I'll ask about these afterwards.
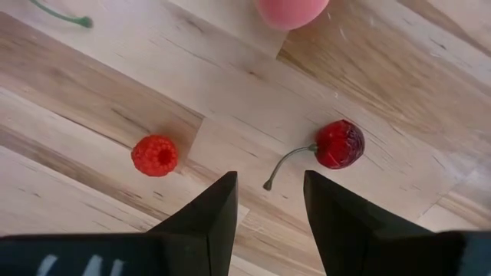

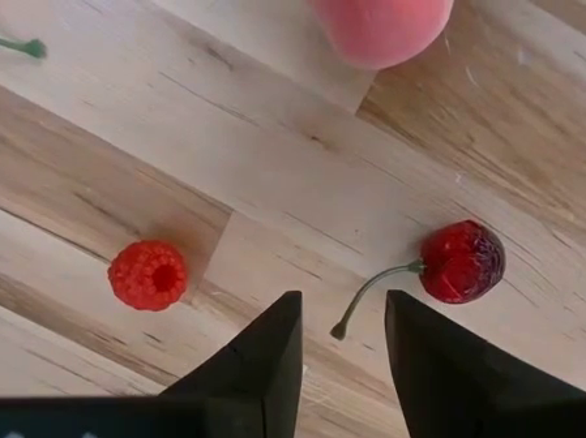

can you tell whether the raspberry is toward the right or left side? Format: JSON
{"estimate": "left"}
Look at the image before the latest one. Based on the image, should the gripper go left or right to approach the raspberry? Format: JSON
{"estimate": "left"}
